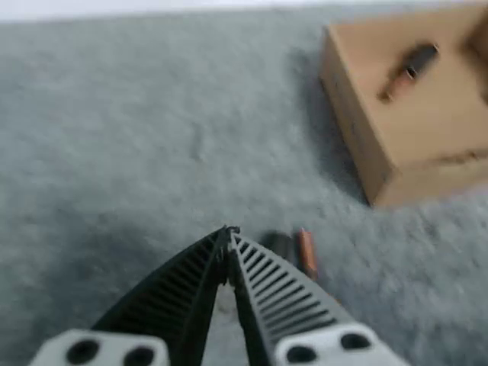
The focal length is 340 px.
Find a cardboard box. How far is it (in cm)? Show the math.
Position in the image: (419, 146)
Endpoints: (337, 118), (482, 97)
Size in pixels = √((482 - 337)² + (118 - 97)²) = 147 px
Physical size ≈ 12.4 cm
Depth = focal length × physical size / size in pixels = 340 × 12.4 / 147 = 28.7 cm
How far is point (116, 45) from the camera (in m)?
0.378
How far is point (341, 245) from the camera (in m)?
0.227
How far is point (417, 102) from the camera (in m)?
0.286
